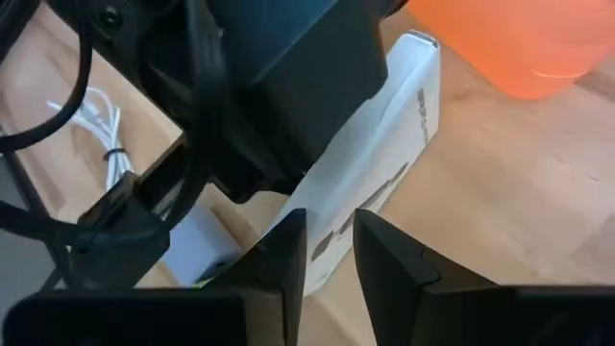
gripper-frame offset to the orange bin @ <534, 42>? 11.2 cm to the right; 6.3 cm up; 8.6 cm forward.
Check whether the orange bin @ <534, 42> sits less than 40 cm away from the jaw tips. Yes.
